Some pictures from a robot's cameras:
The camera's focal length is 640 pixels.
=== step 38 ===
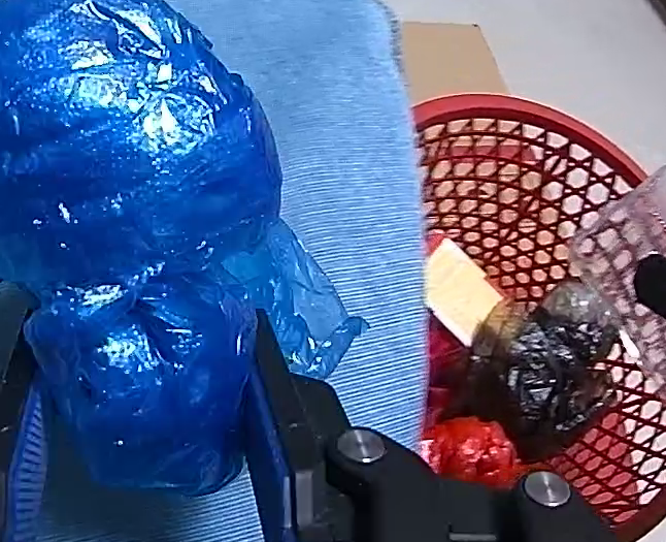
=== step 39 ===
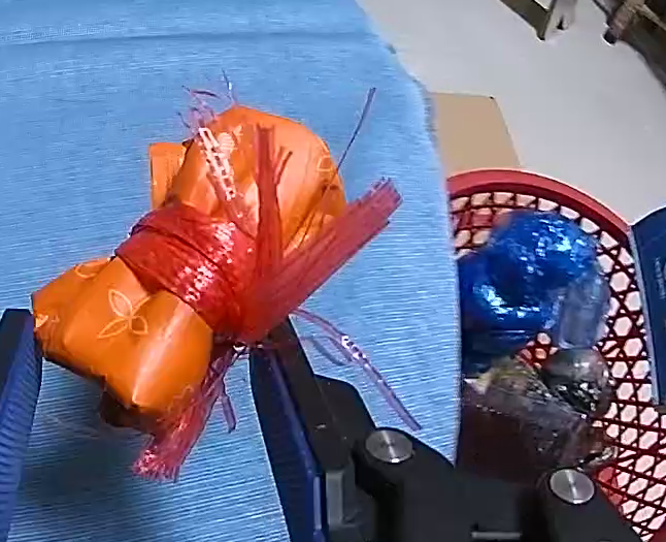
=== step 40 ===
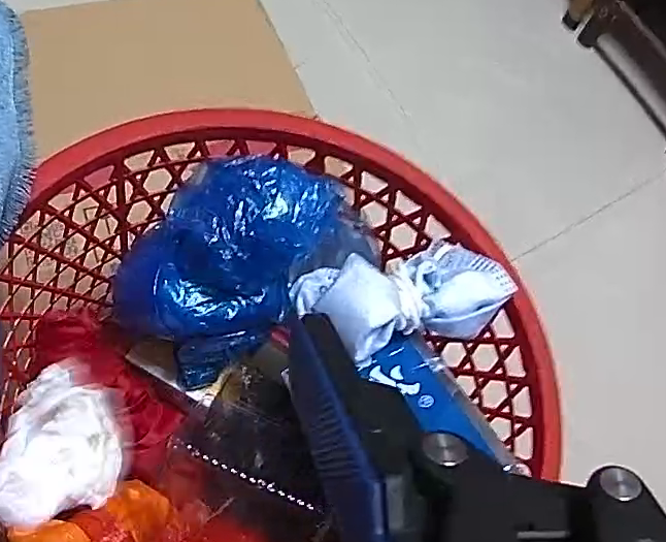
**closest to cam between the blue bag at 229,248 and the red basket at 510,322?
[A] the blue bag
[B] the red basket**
[A]

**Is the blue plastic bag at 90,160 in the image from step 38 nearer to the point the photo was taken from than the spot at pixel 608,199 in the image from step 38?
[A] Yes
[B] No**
[A]

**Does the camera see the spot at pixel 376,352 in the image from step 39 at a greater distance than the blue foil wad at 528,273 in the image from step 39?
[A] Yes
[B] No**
[B]

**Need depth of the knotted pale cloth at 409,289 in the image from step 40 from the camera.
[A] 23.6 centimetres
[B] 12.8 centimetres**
[A]

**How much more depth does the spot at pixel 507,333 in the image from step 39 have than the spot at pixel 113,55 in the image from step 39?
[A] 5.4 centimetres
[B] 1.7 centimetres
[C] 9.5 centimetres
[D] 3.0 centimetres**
[C]

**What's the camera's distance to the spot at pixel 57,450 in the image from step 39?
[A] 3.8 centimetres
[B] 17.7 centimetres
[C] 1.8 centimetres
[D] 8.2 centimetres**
[B]

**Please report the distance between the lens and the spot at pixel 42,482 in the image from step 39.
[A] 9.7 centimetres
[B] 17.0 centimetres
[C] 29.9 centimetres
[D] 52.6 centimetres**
[B]

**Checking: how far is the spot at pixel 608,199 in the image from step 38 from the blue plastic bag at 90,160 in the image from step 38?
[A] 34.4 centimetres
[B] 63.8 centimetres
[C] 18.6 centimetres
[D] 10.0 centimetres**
[A]

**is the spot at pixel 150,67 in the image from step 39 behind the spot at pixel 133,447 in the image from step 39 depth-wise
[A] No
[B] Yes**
[B]

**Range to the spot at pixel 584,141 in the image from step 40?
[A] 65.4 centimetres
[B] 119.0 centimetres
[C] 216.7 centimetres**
[B]

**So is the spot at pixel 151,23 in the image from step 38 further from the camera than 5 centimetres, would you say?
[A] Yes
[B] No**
[A]

